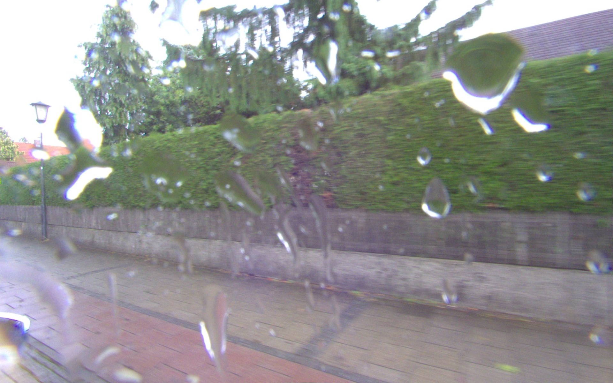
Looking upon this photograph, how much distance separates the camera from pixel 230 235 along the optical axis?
217 inches

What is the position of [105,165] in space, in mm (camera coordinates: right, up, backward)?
(-4930, 758, -7676)

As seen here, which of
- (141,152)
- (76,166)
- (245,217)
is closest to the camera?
(245,217)

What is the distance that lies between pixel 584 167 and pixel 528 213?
0.63 meters

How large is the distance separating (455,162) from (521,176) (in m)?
0.65

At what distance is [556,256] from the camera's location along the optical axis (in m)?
3.19

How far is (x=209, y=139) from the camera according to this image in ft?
18.7

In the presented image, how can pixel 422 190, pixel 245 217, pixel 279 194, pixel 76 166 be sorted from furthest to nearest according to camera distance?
1. pixel 76 166
2. pixel 245 217
3. pixel 279 194
4. pixel 422 190

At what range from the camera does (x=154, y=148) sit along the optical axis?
652 centimetres

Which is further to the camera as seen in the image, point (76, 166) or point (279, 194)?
point (76, 166)

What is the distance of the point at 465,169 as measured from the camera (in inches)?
140

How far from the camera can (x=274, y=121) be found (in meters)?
5.08

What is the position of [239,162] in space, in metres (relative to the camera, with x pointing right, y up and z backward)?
(-1.11, 0.56, -5.20)

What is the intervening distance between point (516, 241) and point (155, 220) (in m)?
6.44

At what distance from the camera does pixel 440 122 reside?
3.68 m

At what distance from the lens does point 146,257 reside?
6.80 m

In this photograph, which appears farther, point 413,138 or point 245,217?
point 245,217

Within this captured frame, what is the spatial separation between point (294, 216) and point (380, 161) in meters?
1.55

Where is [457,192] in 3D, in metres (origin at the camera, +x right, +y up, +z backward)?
(1.74, 0.05, -3.62)

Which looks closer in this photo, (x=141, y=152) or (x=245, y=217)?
(x=245, y=217)

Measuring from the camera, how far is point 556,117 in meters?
3.12

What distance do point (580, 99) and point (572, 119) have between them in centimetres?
20

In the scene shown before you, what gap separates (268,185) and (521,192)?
3.30 metres
